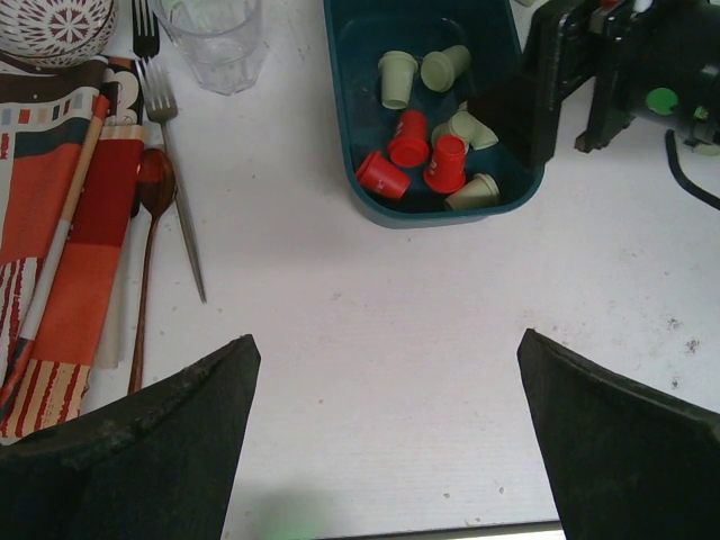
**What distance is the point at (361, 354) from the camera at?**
about 380mm

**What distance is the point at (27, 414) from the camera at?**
about 322mm

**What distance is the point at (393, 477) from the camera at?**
about 364mm

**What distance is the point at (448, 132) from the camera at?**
about 386mm

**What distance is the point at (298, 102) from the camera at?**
about 419mm

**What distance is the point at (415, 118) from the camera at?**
about 396mm

